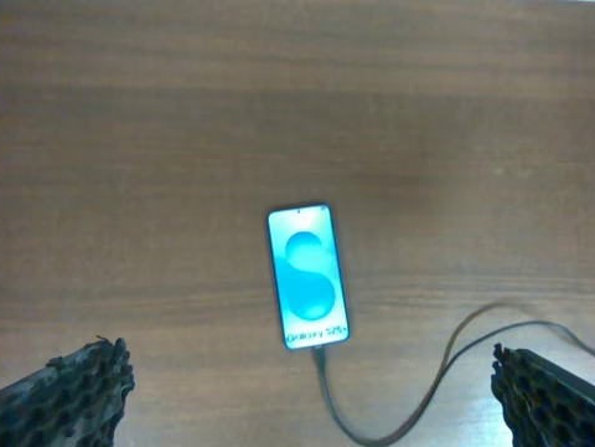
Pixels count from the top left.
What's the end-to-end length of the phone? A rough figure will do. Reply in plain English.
6 inches.
